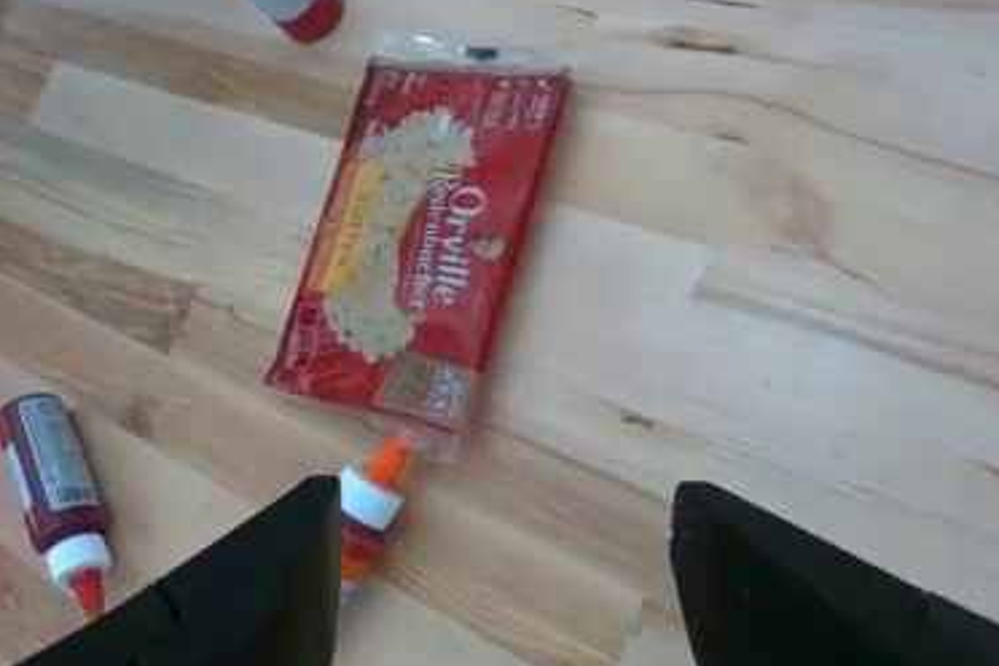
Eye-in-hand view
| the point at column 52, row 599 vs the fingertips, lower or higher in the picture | lower |
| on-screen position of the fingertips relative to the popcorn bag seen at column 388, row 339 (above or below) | below |
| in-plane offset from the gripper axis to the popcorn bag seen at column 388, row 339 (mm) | left: 29, then down: 65 |
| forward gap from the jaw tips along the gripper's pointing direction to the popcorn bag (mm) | 259 |
